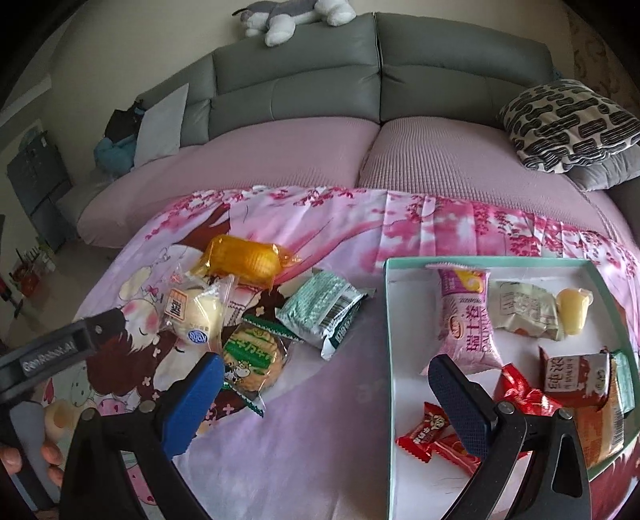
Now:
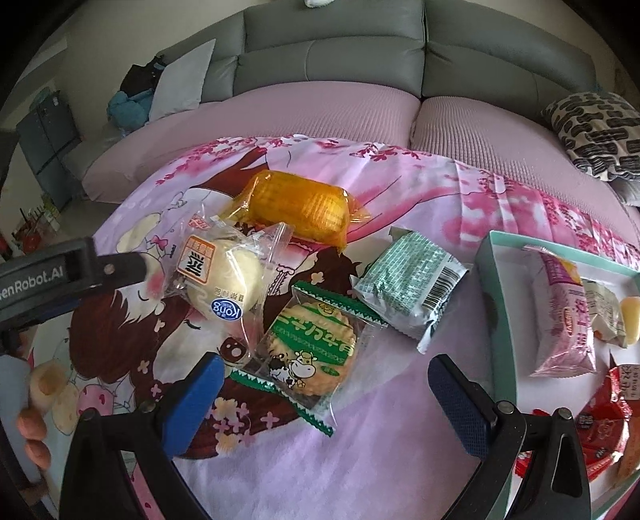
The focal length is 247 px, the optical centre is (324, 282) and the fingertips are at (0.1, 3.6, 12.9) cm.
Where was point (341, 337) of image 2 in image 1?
[267, 351]
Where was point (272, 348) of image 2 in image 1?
[225, 359]
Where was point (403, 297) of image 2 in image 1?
[305, 321]
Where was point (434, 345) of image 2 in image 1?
[339, 353]
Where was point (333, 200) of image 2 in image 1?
[263, 255]
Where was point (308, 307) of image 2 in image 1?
[248, 332]
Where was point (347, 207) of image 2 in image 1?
[277, 257]
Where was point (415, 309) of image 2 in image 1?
[314, 329]
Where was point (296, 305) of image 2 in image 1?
[241, 331]
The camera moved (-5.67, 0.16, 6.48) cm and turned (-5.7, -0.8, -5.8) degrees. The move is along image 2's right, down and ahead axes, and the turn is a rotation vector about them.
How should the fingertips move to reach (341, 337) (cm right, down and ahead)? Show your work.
In image 1: (267, 351)
Lens distortion: small
With the camera's turn undone = (267, 351) rotated by (5.7, 0.8, 5.8) degrees = (266, 319)
Disparity in x = 266 - 341 = -75 px
Pixels from centre = 266 - 324 = -58 px
Depth = (focal length * move right - pixels from centre * move ahead) / disparity = (247 * (-5.67) - (-58) * 6.48) / (-75) = (-1400.49 - (-375.84)) / (-75) = -1024.65 / (-75) = 13.7 cm
Right of the camera = (x - centre x) * depth / focal length = (341 - 324) * 13.7 / 247 = 0.9 cm
Down from the camera = (y - centre y) * depth / focal length = (337 - 282) * 13.7 / 247 = 3.1 cm
From the fingertips = (right, down, depth) - fingertips = (0.9, 3.1, 13.7) - (0.1, 3.6, 12.9) = (0.8, -0.5, 0.8) cm
If I closed now, would that point be between the fingertips? maybe
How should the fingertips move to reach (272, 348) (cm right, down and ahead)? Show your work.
In image 1: (225, 359)
Lens distortion: too large to triangulate
Estimated depth ≈ 12.6 cm
Right of the camera ≈ -2.8 cm
Down from the camera ≈ 3.5 cm
From the fingertips = (right, down, depth) - fingertips = (-2.8, 3.5, 12.6) - (0.1, 3.6, 12.9) = (-2.9, -0.1, -0.3) cm
If I closed now, would that point be between the fingertips? maybe
